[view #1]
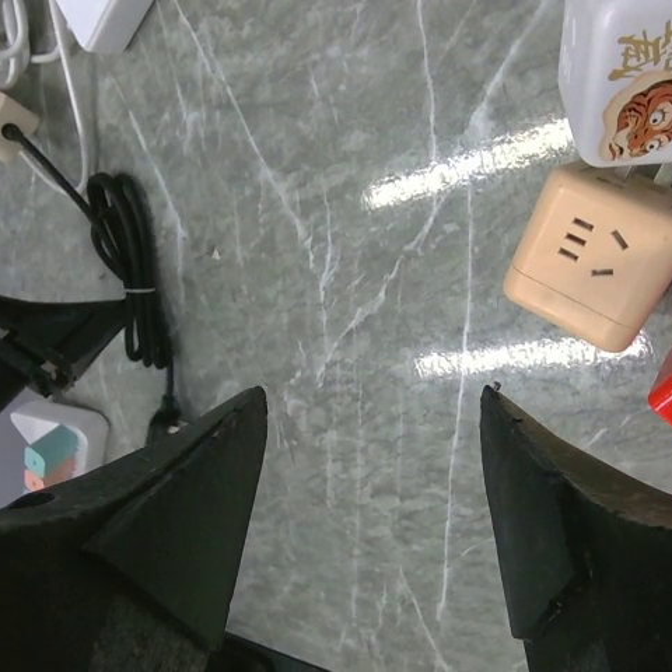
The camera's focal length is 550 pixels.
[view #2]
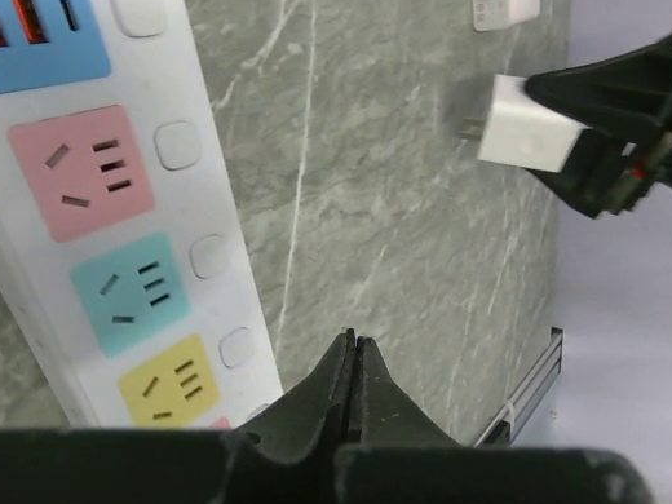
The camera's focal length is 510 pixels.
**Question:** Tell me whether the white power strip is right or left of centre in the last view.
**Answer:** Left.

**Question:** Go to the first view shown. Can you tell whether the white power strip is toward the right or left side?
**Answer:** Left.

